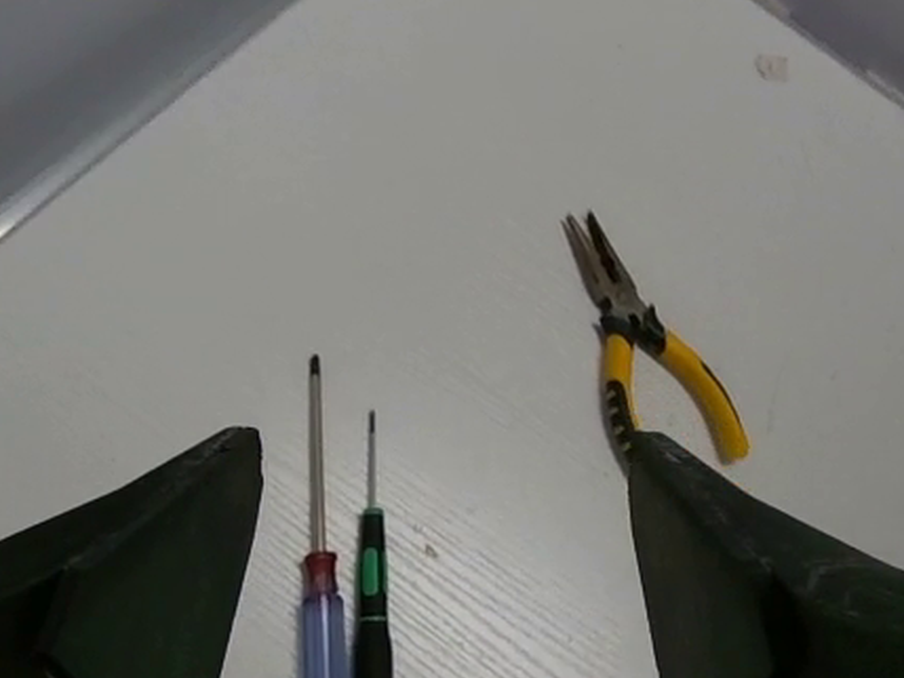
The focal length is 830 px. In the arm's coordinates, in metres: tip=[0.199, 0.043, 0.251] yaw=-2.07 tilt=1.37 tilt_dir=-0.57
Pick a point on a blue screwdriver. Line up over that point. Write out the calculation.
Blue screwdriver: at (325, 615)
Going straight down, the gripper lands at: (280, 635)
Gap right in the image ~ 0.017 m
Gap up in the image ~ 0.007 m
Image right, in the arm's axes = (cos(yaw), sin(yaw)) = (cos(-2.07), sin(-2.07)) = (-0.479, -0.878)
Image up, in the arm's axes = (-sin(yaw), cos(yaw)) = (0.878, -0.479)
Move = gap right * image right + gap up * image up = 0.017 * (-0.479, -0.878) + 0.007 * (0.878, -0.479) = (-0.002, -0.018) m
Target = tip + move = (0.199, 0.043) + (-0.002, -0.018) = (0.197, 0.025) m
Distance to move = sqrt((-0.002)**2 + (-0.018)**2) = 0.018 m
Lined up already (within 0.02 m)? 0.018 < 0.02, so yes
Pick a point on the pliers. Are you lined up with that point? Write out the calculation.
Pliers: at (629, 325)
Going straight down, the gripper lands at: (280, 635)
Gap right in the image ~ 0.170 m
Gap up in the image ~ 0.169 m
Image right, in the arm's axes = (cos(yaw), sin(yaw)) = (cos(-2.07), sin(-2.07)) = (-0.479, -0.878)
Image up, in the arm's axes = (-sin(yaw), cos(yaw)) = (0.878, -0.479)
Move = gap right * image right + gap up * image up = 0.170 * (-0.479, -0.878) + 0.169 * (0.878, -0.479) = (0.067, -0.230) m
Target = tip + move = (0.199, 0.043) + (0.067, -0.230) = (0.266, -0.187) m
Distance to move = sqrt(0.067**2 + (-0.230)**2) = 0.240 m
Lined up (within 0.02 m)? 0.240 >= 0.02, so no
